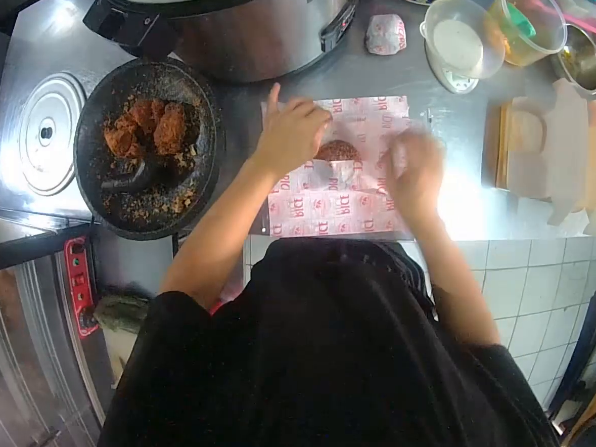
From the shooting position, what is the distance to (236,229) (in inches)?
16.15

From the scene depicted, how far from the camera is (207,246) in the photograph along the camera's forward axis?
384mm

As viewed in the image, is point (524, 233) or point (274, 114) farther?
point (524, 233)

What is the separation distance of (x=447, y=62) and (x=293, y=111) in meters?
0.32

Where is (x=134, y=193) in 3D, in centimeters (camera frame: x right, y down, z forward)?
(-31.9, -5.2, 54.6)

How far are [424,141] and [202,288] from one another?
0.34 metres

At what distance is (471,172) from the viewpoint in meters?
0.54

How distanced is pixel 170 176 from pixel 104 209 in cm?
16.1

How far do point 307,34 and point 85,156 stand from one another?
485 mm

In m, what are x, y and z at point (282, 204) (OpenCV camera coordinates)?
(-0.028, -0.035, 0.571)

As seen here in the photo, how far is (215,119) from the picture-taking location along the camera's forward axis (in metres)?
0.48

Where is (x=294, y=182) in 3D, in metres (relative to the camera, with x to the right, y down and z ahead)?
(-0.005, -0.075, 0.564)

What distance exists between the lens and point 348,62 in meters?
0.53

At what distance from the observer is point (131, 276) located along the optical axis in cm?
65.0

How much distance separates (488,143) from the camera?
0.52 metres

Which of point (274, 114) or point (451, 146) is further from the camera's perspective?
point (451, 146)

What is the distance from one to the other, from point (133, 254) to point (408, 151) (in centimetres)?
60.8

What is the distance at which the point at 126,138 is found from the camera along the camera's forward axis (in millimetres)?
510

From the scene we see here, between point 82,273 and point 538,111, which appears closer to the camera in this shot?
point 538,111

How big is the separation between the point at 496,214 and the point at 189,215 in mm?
592

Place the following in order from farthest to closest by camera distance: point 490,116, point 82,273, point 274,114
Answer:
point 82,273 → point 490,116 → point 274,114

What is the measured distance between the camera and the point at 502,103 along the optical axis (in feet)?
1.63

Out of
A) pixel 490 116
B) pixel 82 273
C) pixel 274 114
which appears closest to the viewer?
pixel 274 114
